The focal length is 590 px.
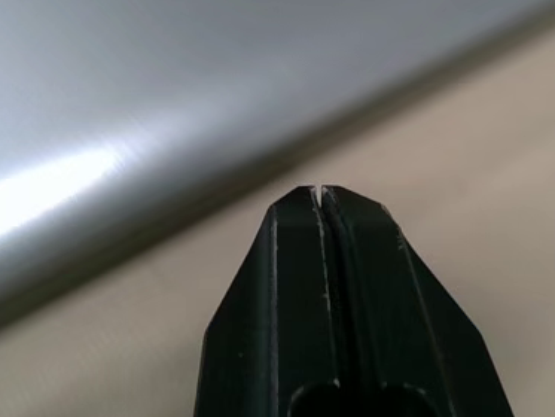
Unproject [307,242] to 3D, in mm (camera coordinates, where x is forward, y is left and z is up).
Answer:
(73, -4, -4)

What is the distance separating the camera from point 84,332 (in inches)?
3.46

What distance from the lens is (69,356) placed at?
0.09 m

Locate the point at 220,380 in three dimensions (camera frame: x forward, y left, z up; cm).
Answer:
(7.0, 0.7, -2.0)

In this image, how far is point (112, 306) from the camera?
9.0 centimetres

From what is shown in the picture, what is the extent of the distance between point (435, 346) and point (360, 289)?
0.01 m

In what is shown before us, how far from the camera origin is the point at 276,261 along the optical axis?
72 mm

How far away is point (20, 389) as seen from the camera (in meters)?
0.09

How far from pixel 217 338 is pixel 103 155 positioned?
1.57 inches

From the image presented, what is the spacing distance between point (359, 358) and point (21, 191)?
5.4cm

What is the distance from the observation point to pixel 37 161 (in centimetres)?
8.6

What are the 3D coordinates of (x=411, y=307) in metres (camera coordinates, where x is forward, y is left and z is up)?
(0.073, -0.016, -0.012)

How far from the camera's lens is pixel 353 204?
8.4cm

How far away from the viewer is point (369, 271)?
72 mm

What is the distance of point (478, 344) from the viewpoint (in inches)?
2.76

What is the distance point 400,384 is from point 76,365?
4.8cm
